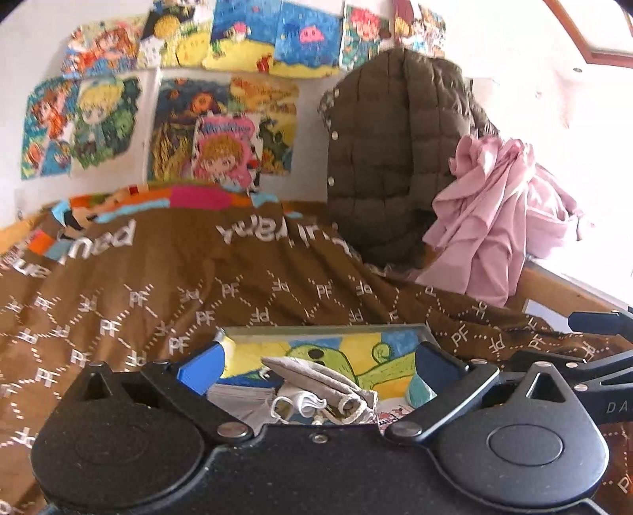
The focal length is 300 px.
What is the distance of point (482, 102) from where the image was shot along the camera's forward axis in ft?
3.958

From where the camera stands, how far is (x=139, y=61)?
2.214 feet

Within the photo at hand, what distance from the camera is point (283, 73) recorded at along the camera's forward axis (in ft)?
2.943

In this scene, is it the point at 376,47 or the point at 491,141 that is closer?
the point at 491,141

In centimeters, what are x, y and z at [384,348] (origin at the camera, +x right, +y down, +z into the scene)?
(10.8, 12.6, 47.8)

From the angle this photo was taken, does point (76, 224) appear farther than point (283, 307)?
Yes

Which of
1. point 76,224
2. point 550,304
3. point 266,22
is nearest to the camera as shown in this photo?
point 550,304

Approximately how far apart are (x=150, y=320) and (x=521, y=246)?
671 mm

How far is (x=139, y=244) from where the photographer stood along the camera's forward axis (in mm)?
502

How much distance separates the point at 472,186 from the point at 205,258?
564 millimetres

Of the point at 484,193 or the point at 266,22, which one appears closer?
the point at 484,193

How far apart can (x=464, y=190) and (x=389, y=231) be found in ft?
0.750

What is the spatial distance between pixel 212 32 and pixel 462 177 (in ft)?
3.165

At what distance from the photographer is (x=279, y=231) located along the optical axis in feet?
2.049

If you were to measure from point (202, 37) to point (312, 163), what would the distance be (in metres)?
0.661

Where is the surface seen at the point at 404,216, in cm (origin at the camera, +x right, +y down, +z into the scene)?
(20.7, -14.1, 70.3)

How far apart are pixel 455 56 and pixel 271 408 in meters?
1.746

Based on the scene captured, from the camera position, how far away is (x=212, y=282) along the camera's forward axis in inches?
20.25

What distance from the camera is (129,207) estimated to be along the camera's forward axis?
1.850 ft

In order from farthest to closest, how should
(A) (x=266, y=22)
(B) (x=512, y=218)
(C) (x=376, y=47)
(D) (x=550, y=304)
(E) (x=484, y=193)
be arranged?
1. (C) (x=376, y=47)
2. (A) (x=266, y=22)
3. (E) (x=484, y=193)
4. (B) (x=512, y=218)
5. (D) (x=550, y=304)

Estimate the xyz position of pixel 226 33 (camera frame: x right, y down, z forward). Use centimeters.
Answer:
(-33.9, -86.1, 76.0)

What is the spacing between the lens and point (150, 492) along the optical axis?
36 mm

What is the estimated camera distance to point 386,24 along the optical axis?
0.964 metres
